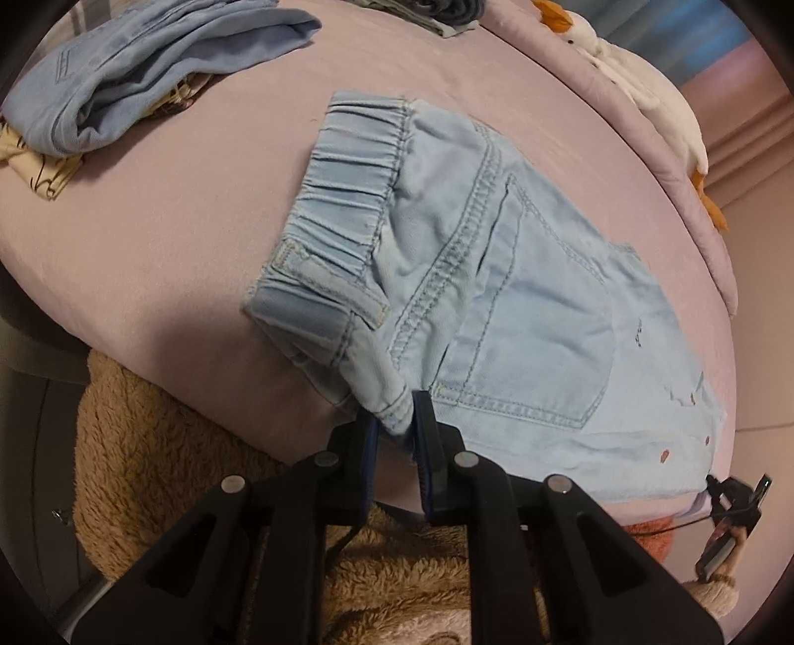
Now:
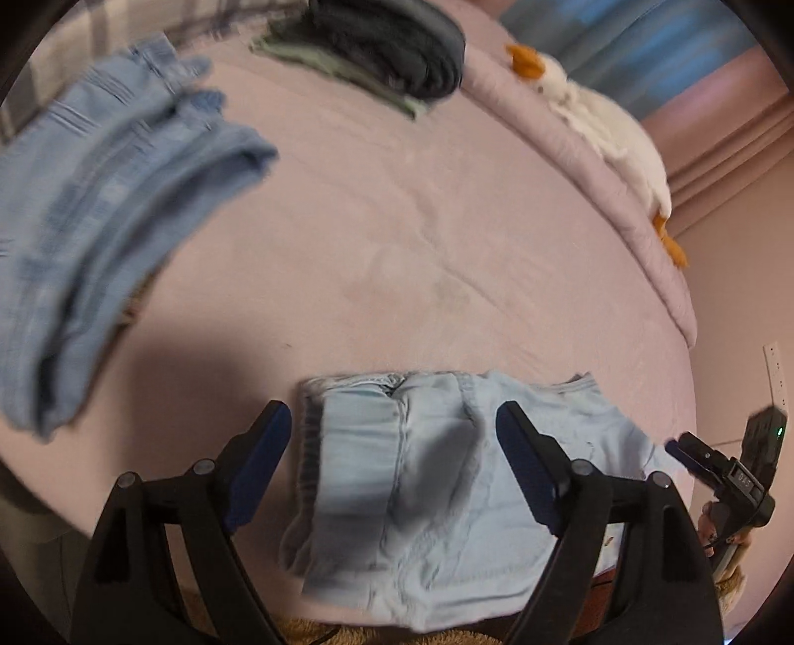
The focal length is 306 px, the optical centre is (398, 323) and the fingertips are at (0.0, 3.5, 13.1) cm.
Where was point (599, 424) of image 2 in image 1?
[644, 303]
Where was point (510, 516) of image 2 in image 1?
[549, 318]
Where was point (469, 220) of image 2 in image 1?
[492, 97]
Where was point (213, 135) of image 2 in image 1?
[272, 6]
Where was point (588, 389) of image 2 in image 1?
[629, 252]
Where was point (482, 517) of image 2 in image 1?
[506, 298]
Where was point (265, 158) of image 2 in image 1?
[310, 29]
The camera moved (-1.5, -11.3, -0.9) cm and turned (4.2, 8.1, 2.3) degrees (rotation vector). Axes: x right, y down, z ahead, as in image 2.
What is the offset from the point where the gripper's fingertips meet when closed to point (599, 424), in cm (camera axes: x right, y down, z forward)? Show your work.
Match in image 1: (644, 303)
Lens distortion: too large to triangulate
Estimated depth: about 24.7 cm
Right of the camera: about 20.3 cm
Down from the camera: about 10.2 cm
Offset = (right, down, depth) - fingertips = (20.3, 10.2, 24.7) - (0.0, 3.5, 13.1) = (20.3, 6.7, 11.6) cm
Between the fingers? no
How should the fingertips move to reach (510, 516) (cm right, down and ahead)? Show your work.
Match in image 1: (549, 318)
Lens distortion: too large to triangulate
Estimated depth: about 16.0 cm
Right of the camera: about 7.3 cm
Down from the camera: about 12.6 cm
Offset = (right, down, depth) - fingertips = (7.3, 12.6, 16.0) - (0.0, 3.5, 13.1) = (7.3, 9.1, 2.9) cm
Between the fingers? no
